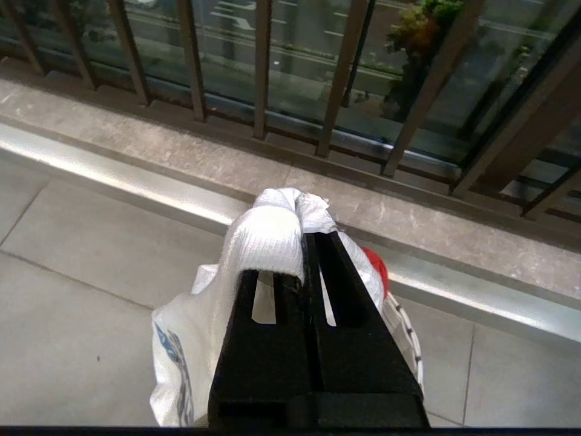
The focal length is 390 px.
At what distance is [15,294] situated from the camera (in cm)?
91.4

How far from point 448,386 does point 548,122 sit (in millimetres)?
593

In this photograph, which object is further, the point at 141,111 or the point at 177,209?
the point at 177,209

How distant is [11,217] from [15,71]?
391mm

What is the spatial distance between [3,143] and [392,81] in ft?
3.32

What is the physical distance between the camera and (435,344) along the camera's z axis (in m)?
0.94

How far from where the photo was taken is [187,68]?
679 millimetres

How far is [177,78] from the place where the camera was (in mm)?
758

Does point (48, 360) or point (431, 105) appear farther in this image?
point (48, 360)

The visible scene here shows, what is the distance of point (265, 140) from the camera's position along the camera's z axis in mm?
784

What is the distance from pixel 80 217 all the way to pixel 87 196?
63mm

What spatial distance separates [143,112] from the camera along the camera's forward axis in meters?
0.81

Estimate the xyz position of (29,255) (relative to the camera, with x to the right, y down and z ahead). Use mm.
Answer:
(-675, 97, 959)

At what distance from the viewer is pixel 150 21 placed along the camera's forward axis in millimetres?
655

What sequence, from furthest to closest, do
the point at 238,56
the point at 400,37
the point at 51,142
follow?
1. the point at 51,142
2. the point at 238,56
3. the point at 400,37

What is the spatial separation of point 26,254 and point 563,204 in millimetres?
1188

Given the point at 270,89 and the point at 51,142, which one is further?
the point at 51,142

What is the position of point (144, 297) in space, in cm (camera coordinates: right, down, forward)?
(-35.8, 19.4, 93.9)

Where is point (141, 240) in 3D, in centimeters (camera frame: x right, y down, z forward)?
(-38.9, 5.8, 99.8)

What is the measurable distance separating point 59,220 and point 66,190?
9.1 cm

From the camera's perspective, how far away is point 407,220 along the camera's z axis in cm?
77.0

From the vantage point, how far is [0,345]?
86.3 cm

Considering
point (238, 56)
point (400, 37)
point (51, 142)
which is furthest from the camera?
point (51, 142)
